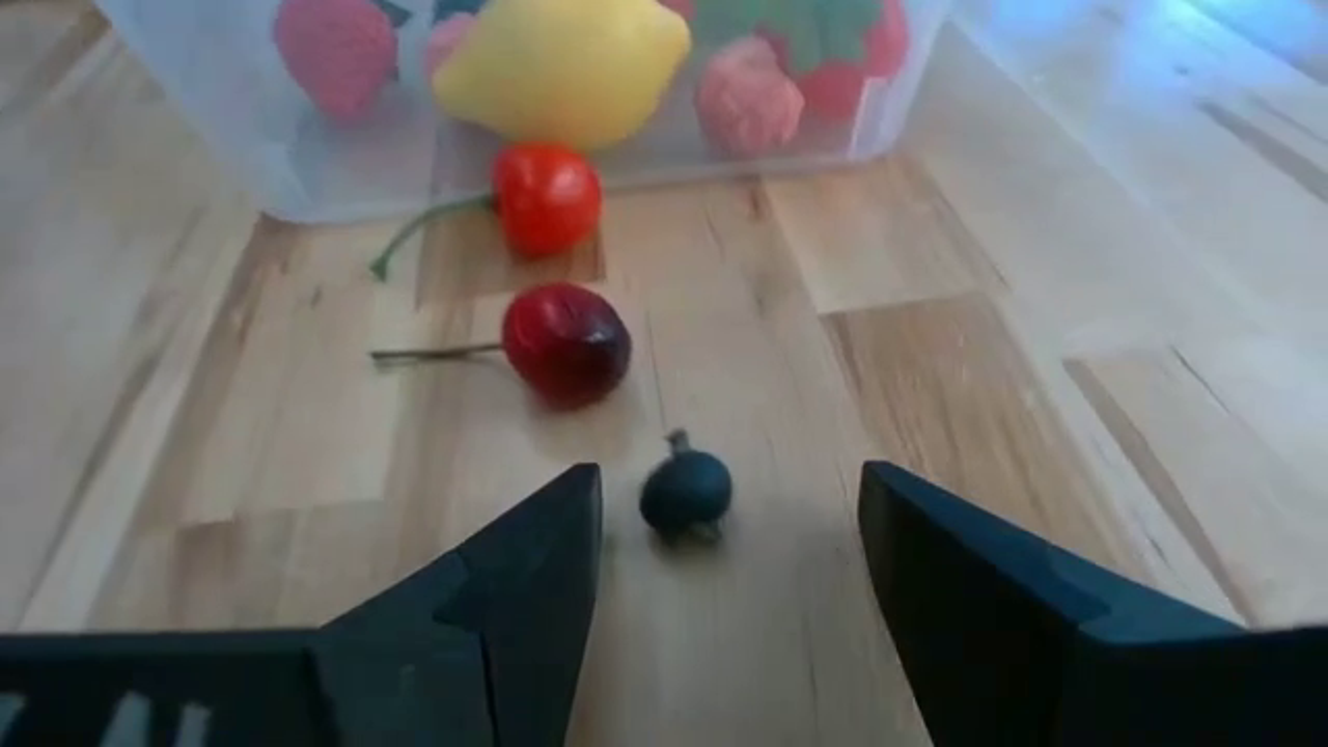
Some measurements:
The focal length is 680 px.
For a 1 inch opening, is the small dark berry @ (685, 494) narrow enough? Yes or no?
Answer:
yes
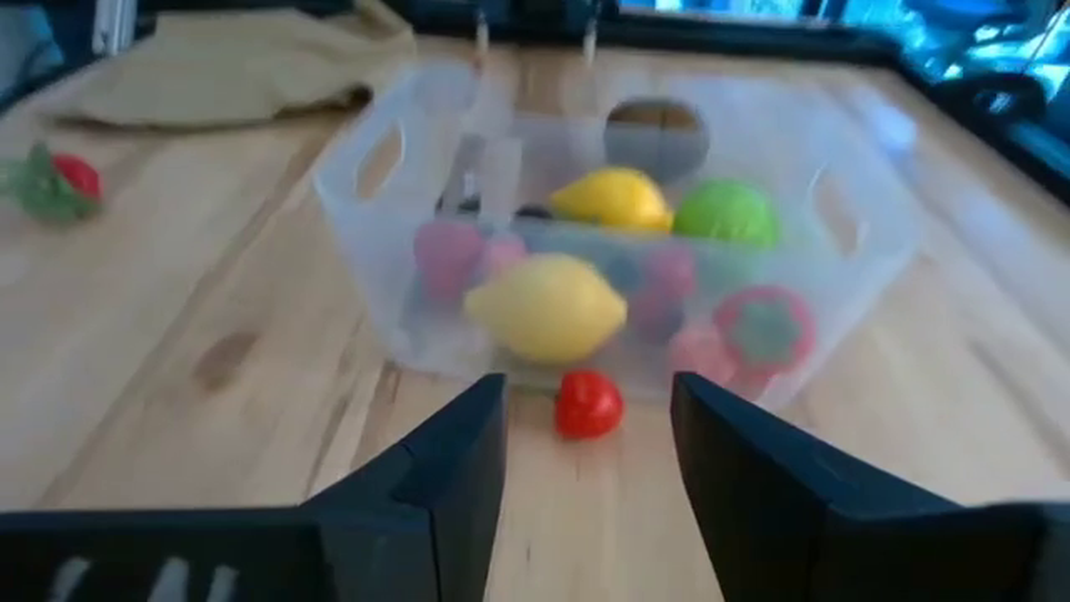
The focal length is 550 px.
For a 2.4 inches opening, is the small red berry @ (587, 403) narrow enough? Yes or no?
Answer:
yes
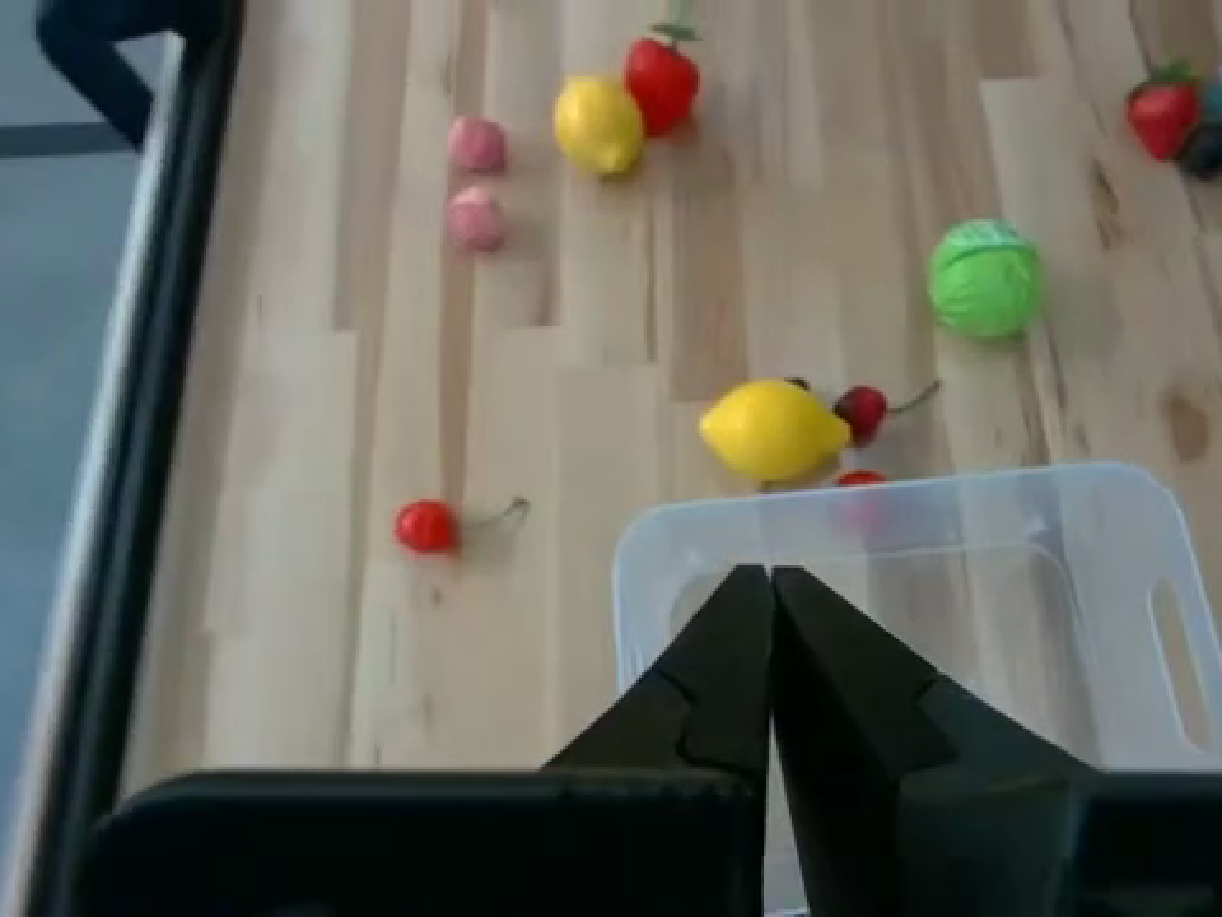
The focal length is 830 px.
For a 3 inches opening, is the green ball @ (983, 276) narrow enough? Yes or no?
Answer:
yes
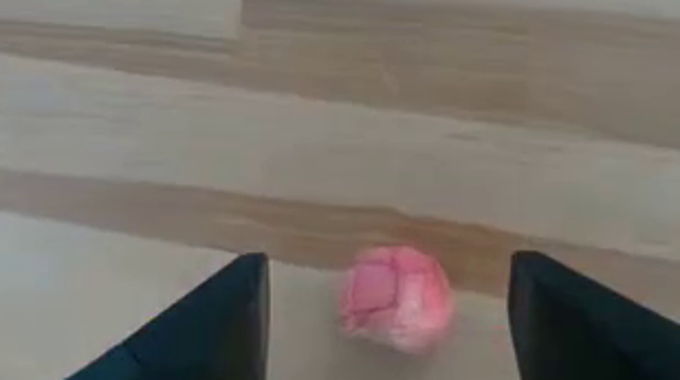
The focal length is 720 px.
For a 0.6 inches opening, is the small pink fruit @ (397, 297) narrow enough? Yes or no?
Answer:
no
